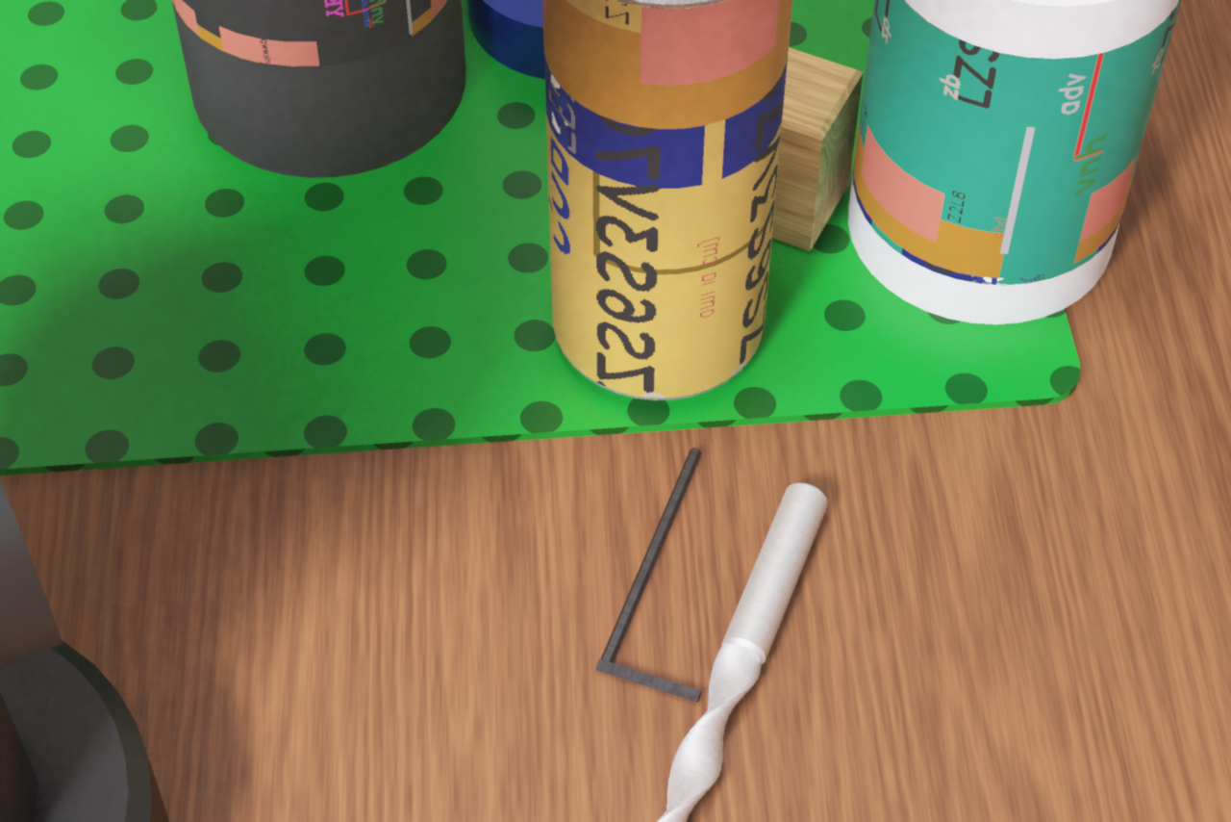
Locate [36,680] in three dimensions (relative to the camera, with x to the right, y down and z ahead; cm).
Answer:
(-11.9, 5.5, 44.3)

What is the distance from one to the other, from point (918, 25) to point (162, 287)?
0.668ft

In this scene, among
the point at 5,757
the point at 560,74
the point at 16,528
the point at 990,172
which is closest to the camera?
the point at 16,528

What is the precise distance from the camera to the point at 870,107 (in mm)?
523

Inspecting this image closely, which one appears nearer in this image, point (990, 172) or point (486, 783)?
point (486, 783)

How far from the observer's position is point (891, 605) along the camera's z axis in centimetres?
49.6

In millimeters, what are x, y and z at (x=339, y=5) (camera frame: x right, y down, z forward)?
(-68, -100, 530)

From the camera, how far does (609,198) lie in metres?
0.47

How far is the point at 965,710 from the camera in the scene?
18.86 inches

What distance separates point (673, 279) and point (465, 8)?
0.16m

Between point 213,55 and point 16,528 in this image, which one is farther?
point 213,55

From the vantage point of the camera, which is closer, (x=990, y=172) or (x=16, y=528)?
(x=16, y=528)

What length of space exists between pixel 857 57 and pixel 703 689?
0.21 metres

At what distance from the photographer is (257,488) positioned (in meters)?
0.52

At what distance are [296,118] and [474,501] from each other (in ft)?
0.39

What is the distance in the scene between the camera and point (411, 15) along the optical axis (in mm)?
546

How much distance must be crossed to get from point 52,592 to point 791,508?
0.17 meters

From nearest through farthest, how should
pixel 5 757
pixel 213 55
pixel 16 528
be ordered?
1. pixel 16 528
2. pixel 5 757
3. pixel 213 55

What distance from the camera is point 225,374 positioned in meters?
0.53

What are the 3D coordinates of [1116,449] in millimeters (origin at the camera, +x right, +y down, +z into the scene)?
(122, 9, 524)

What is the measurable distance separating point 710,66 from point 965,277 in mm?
121

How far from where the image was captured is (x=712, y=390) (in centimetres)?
53.1

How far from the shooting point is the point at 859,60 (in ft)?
1.98
